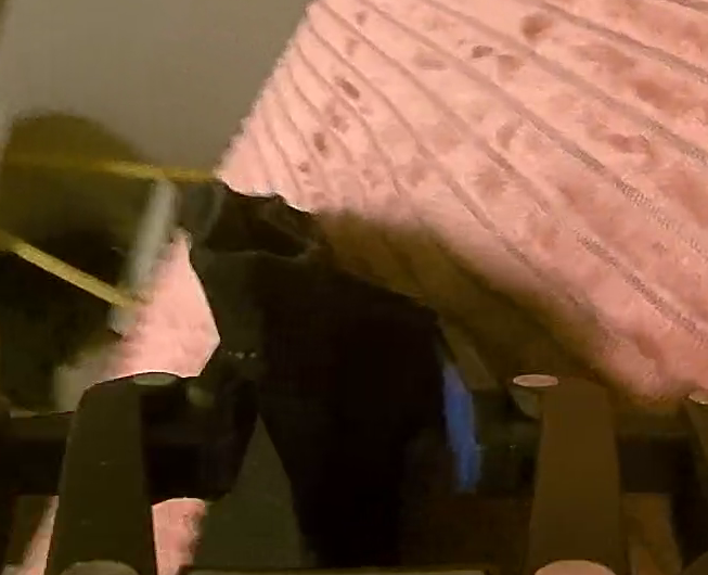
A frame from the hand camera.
<question>Estimate the distance between the camera and the point at (331, 211). Use metres. Number only.</question>
<answer>0.3</answer>
<question>Estimate the distance between the camera and the point at (46, 321). Use metres. Number only.</question>
<answer>1.9</answer>
<question>Estimate the distance between the camera and the point at (72, 298). Use metres. Number only.</question>
<answer>1.9</answer>
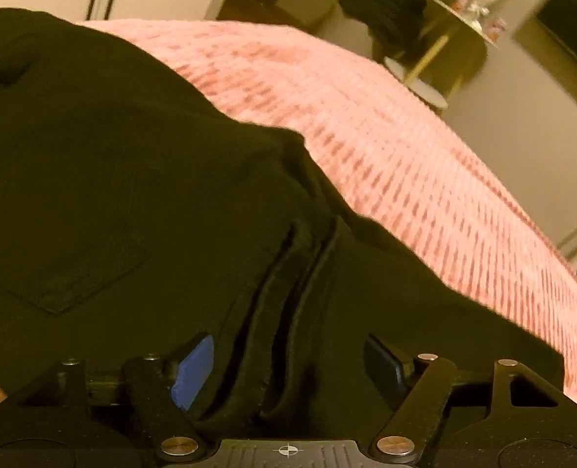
<question>Estimate the distance between the camera and the point at (282, 98). Use metres. Number only.</question>
<answer>0.4</answer>
<question>Estimate the distance between the camera and the point at (202, 214). Use metres. Number only.</question>
<answer>0.2</answer>
